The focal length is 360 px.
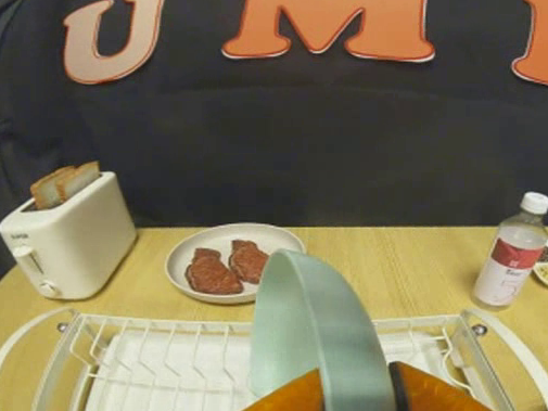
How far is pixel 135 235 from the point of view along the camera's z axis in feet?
1.910

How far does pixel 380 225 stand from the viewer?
0.635m

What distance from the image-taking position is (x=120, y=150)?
2.125 ft

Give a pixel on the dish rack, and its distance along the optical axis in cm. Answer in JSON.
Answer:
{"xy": [138, 383], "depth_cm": 30.2}

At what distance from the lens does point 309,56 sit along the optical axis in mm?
520

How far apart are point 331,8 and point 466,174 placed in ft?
1.314

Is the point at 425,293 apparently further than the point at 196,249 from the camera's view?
No

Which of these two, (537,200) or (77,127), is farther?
(77,127)

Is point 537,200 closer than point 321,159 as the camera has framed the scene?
Yes

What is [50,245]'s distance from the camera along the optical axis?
15.39 inches

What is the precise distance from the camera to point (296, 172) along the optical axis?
2.015 feet

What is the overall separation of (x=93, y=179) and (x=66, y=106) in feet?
0.913

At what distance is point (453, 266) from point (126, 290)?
475mm

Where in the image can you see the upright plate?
[316, 329]

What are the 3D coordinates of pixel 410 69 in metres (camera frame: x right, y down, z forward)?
(0.203, -0.256, 0.502)

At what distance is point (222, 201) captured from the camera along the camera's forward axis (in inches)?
26.07

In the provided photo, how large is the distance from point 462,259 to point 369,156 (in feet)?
0.815

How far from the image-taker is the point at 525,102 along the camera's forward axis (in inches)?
18.94

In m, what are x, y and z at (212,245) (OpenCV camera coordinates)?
(-0.096, 0.068, 0.537)
